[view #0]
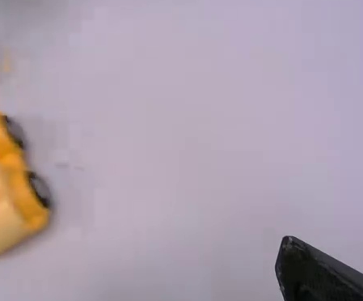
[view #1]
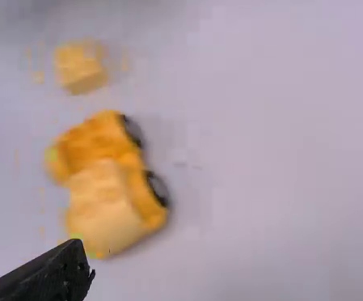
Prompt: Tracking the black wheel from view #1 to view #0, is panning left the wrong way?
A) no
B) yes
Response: A

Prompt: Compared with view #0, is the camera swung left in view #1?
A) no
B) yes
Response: B

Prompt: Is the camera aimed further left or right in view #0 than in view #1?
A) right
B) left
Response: A

